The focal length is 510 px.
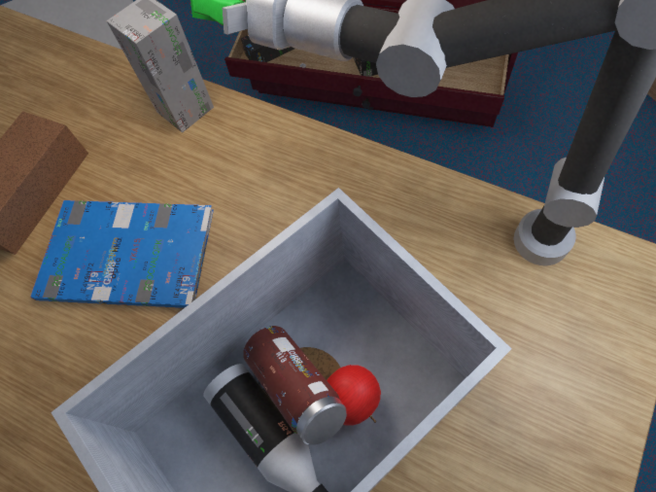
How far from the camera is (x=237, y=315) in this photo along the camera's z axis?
624 mm

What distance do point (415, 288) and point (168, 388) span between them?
1.074ft

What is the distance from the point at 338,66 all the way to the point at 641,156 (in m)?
1.090

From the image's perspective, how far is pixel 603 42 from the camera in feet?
6.528

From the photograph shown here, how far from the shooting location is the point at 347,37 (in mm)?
472

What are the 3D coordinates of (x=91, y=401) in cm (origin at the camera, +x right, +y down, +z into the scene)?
(-24.2, 15.9, 52.5)

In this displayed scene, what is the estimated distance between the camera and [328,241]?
25.99 inches

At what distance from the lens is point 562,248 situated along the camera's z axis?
68.9 centimetres

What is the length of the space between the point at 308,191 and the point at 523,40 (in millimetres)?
440

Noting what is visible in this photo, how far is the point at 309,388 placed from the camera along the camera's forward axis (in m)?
0.551

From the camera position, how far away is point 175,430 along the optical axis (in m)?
0.652

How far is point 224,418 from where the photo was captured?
1.989 feet

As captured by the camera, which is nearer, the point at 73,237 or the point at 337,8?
the point at 337,8

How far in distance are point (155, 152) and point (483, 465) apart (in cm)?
68.2

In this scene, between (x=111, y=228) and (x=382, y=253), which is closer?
(x=382, y=253)

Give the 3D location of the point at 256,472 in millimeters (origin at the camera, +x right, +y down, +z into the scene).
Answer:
(-88, 278, 623)

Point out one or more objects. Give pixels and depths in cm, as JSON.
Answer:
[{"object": "book", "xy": [124, 254], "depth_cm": 76.1}, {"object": "box", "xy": [162, 60], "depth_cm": 75.3}, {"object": "jar", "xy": [294, 385], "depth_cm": 55.7}, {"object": "bottle", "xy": [264, 434], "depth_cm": 58.3}]

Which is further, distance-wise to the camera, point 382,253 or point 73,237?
point 73,237
